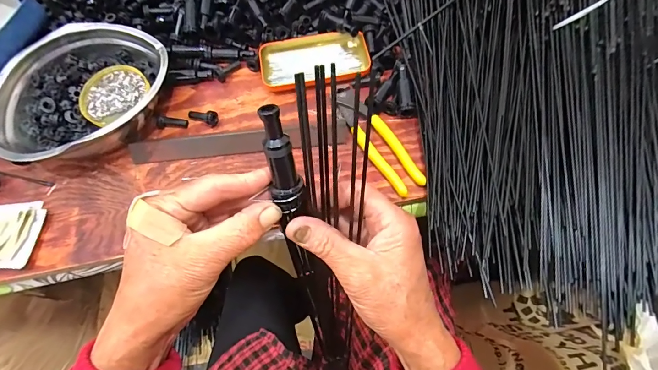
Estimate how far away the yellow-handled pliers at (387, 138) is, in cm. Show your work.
Opposite edges: (338, 96), (425, 177)
Real size across the line of sight ~ 14.4 cm
Apparent size = sqrt((425 - 338)**2 + (177 - 96)**2) = 119 px
Focal length ~ 360 px
Depth = focal length * real size / apparent size = 360 * 14.4 / 119 = 43.6 cm
